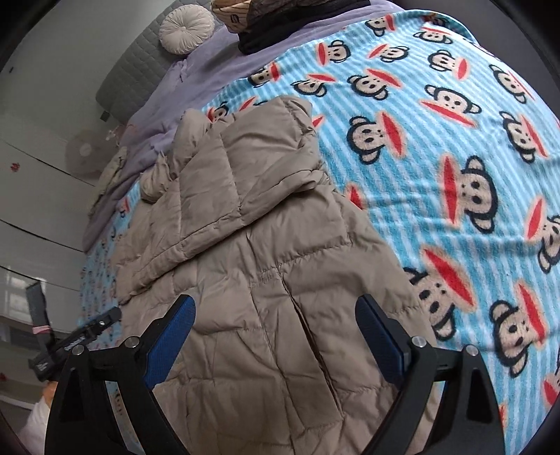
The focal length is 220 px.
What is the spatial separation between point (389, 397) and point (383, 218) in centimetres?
16.1

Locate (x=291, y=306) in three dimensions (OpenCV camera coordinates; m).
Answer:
(0.013, 0.060, 0.184)

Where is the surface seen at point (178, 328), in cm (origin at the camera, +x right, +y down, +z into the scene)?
(-4.7, 4.4, 9.1)

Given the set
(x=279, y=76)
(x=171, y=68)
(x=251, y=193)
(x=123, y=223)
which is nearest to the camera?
(x=251, y=193)

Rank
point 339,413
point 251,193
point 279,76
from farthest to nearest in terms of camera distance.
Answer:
1. point 279,76
2. point 251,193
3. point 339,413

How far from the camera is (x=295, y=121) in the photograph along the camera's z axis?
23.7cm

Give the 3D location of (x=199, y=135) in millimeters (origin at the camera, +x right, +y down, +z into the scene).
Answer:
(-137, -184, 338)

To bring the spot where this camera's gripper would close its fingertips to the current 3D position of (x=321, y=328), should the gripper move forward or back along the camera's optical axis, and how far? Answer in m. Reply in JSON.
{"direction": "forward", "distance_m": 0.034}

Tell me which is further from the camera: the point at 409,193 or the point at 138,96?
the point at 138,96

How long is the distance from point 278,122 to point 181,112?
20.41 inches

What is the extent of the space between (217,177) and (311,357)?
22.3cm

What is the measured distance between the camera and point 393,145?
0.196 meters

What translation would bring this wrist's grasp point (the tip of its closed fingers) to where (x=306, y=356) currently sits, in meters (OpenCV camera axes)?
(0.024, 0.062, 0.030)

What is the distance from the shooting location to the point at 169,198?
0.318 metres

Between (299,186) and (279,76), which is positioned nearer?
(299,186)

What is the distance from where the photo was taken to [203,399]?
0.192 m

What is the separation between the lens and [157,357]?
67mm

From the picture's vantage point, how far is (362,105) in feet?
0.771

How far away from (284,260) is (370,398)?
145 mm

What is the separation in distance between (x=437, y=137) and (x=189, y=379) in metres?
0.414

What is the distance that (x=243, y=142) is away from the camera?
0.825ft

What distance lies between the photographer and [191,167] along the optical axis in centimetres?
30.3

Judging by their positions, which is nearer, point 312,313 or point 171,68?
point 312,313

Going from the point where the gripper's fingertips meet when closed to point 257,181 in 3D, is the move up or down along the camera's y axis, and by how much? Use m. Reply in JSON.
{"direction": "up", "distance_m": 0.097}

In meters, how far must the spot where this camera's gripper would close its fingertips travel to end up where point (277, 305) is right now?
0.066

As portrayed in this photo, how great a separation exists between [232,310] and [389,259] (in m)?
0.156

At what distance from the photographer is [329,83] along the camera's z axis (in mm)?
277
